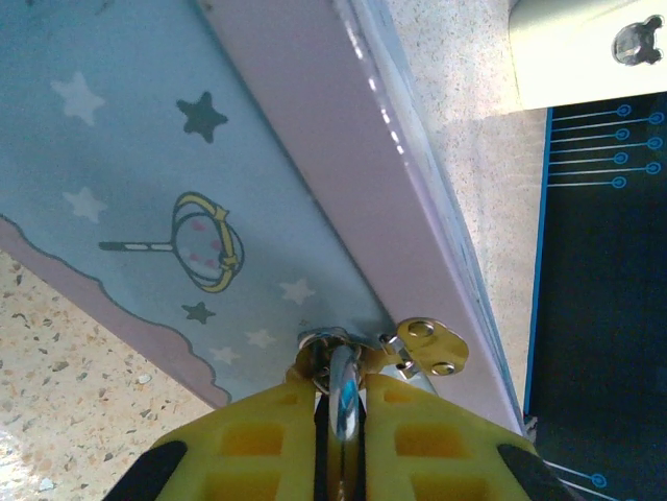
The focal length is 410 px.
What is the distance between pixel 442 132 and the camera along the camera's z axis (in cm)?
33.9

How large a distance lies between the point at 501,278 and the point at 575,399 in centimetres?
27.7

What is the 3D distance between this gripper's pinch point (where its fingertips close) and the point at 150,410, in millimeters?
101

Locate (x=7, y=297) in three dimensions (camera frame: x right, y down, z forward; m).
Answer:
(-0.099, 0.015, 0.121)

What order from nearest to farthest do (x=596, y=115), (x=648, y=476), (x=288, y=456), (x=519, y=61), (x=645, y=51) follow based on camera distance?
(x=288, y=456) → (x=645, y=51) → (x=519, y=61) → (x=648, y=476) → (x=596, y=115)

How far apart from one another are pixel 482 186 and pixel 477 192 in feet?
0.039

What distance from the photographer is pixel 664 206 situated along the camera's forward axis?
0.559 meters

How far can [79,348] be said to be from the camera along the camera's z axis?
0.137 meters

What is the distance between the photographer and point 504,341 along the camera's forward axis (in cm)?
49.5

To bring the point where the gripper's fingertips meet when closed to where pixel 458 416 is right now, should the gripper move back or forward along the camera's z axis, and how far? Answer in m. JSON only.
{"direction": "back", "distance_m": 0.023}

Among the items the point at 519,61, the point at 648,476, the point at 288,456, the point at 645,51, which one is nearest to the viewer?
the point at 288,456

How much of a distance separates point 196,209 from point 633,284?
0.676 metres

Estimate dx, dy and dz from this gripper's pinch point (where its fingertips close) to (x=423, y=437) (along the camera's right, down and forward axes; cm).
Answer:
(1.4, -0.2, -2.4)

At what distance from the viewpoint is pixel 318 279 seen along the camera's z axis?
0.242ft

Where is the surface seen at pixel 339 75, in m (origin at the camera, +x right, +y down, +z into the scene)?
(0.001, -0.022, 0.052)

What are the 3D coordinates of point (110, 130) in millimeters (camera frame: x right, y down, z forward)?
(-36, -19, 66)

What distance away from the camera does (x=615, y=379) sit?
22.37 inches

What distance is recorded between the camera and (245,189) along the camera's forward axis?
2.58 inches

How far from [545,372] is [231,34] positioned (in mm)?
704

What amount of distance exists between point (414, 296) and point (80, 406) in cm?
12.9

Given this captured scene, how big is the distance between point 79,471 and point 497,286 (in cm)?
42.6

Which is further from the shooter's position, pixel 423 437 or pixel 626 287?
pixel 626 287

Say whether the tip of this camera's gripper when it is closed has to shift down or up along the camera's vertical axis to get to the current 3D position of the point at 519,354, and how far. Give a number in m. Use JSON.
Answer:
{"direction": "down", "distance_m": 0.107}

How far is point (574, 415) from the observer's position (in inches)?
23.38

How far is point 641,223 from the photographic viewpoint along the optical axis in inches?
22.57

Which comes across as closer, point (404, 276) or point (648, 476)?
point (404, 276)

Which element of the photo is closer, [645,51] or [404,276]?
[404,276]
